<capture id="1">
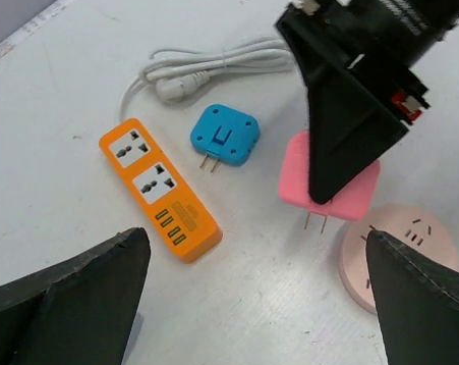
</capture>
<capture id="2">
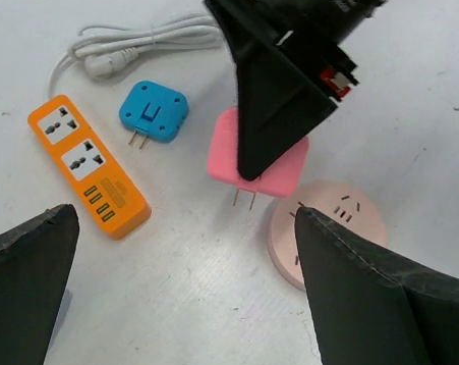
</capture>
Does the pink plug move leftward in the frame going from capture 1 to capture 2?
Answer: Yes
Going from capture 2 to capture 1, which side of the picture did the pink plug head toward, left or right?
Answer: Right
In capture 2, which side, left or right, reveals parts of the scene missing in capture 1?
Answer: Right
